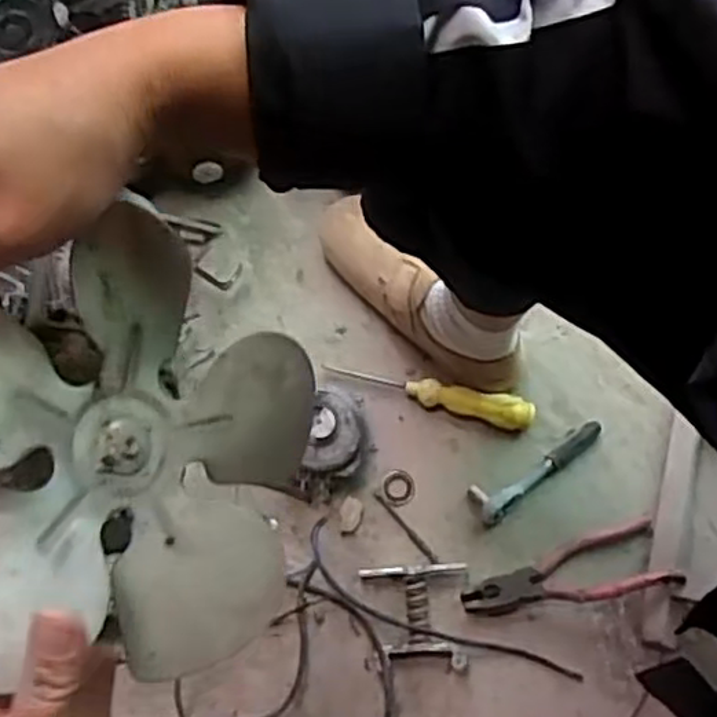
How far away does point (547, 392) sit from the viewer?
82.9 cm

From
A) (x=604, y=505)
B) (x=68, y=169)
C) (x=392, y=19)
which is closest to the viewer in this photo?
(x=68, y=169)

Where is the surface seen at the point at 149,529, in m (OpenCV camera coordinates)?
(-0.082, 0.067, 0.325)

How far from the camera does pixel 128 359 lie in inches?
12.78

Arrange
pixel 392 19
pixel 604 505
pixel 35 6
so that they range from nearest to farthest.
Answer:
pixel 392 19 → pixel 35 6 → pixel 604 505

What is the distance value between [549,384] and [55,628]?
25.06 inches

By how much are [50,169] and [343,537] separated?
1.874ft

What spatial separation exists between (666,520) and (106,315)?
0.625m

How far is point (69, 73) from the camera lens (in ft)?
0.875

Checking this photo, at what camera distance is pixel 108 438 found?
31.7 centimetres

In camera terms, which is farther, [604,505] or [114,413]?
[604,505]

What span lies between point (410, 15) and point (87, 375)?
18.2 cm

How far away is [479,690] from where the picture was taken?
73.1 cm

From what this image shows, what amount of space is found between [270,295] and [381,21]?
0.570 m

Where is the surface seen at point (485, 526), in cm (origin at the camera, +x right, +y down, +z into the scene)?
(11.8, 15.8, 78.4)

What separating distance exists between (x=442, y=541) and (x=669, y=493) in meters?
0.218

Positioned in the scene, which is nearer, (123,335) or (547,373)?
(123,335)

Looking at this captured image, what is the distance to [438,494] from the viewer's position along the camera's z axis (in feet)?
2.618

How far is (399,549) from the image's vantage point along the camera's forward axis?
0.779m

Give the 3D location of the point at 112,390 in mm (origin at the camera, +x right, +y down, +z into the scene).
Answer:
(-95, 13, 322)

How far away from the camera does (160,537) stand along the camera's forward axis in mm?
327

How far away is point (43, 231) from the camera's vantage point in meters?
0.262

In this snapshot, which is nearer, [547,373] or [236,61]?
[236,61]
